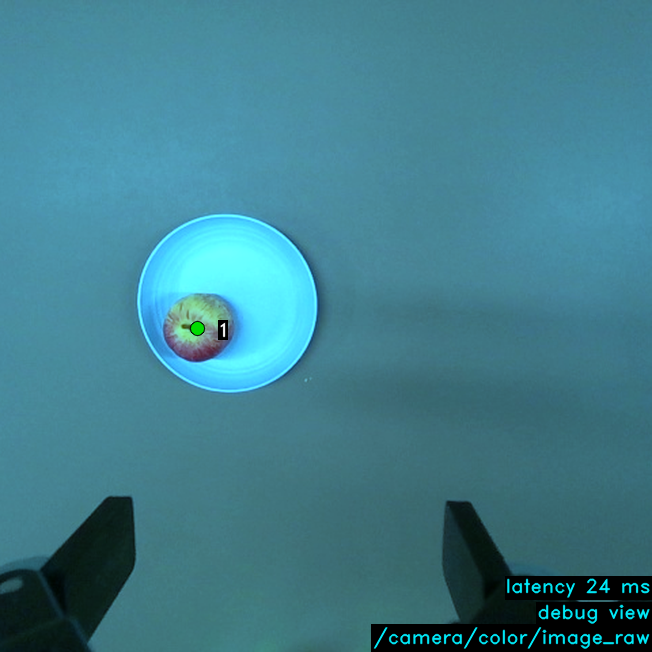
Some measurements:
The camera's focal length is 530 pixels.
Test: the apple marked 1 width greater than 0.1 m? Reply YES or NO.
NO.
